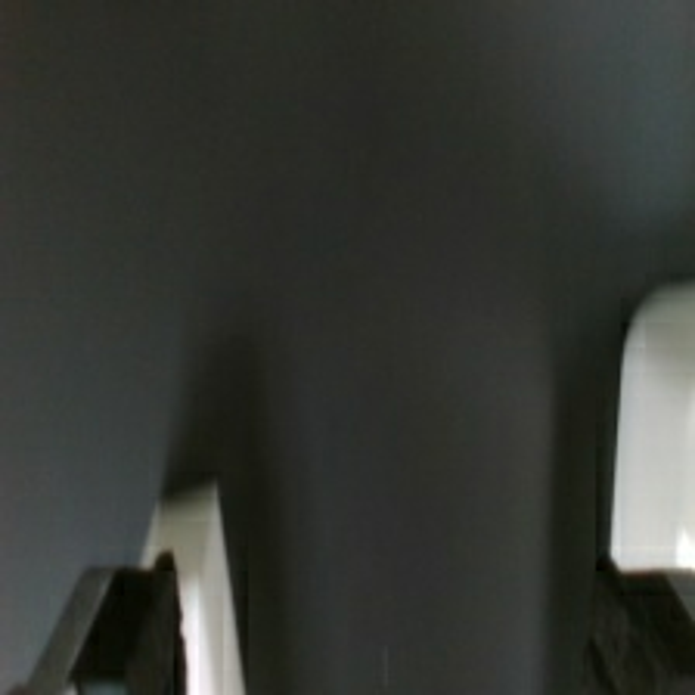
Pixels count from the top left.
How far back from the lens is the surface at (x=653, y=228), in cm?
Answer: around 17.1 centimetres
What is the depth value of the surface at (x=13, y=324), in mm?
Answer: around 154 millimetres
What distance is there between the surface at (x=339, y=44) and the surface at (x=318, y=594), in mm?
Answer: around 110 millimetres
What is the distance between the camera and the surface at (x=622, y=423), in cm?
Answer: around 18.0 centimetres
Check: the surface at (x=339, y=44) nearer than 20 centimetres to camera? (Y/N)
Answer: Y
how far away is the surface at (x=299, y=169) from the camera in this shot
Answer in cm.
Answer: around 15.5 centimetres
